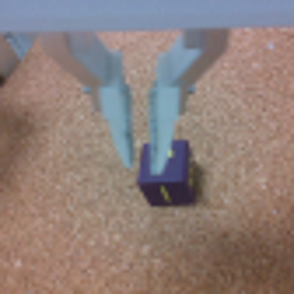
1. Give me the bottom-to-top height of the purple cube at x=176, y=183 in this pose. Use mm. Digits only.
38
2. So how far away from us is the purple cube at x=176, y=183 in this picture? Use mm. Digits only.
242
